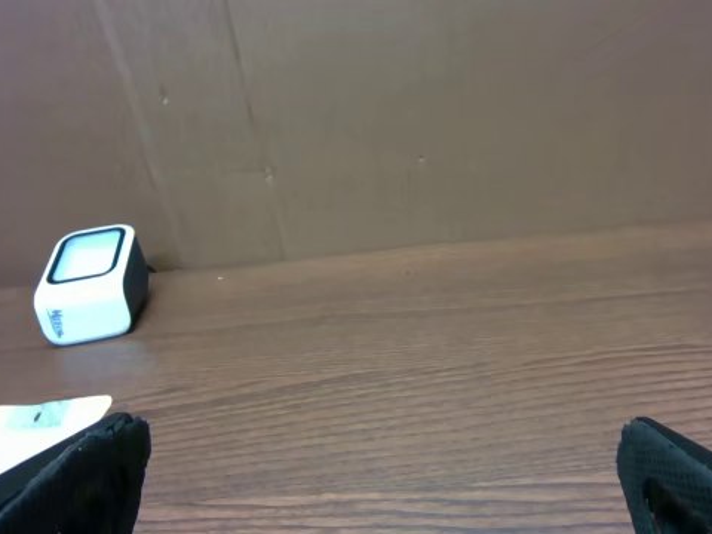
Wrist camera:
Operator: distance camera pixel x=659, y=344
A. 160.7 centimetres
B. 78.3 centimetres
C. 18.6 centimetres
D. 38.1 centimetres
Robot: D. 38.1 centimetres
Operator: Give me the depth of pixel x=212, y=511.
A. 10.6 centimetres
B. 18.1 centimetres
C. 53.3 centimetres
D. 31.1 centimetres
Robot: D. 31.1 centimetres
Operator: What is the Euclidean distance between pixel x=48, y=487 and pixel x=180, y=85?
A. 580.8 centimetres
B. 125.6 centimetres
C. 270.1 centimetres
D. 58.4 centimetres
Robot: D. 58.4 centimetres
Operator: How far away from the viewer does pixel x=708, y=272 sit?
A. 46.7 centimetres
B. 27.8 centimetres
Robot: A. 46.7 centimetres
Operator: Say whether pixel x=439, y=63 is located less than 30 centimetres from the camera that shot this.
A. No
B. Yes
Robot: A. No
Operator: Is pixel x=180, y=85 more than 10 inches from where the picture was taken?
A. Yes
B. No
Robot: A. Yes
